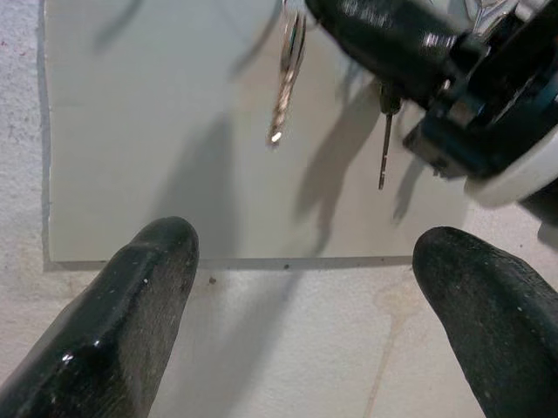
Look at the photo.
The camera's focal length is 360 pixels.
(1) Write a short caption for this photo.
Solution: A robot gripper reaches toward metal items and a dark object in front of a pale panel.
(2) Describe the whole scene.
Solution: A pale, flat panel sits against a rough, off-white surface, with soft shadows falling across both. Slim metal items and a blurry black object with a white part are near the top. Dark gripper fingers come in from the lower corners.
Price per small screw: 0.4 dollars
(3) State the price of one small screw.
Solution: One small screw costs 0.4 dollars.
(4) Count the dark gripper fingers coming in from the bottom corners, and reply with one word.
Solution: Two
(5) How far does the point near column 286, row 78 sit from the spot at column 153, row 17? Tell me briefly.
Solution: I get 2.9 in.
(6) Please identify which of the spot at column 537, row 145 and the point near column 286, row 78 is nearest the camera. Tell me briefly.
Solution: The spot at column 537, row 145 is closest.
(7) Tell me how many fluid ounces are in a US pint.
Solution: There are 16 US fluid ounces in a US pint.
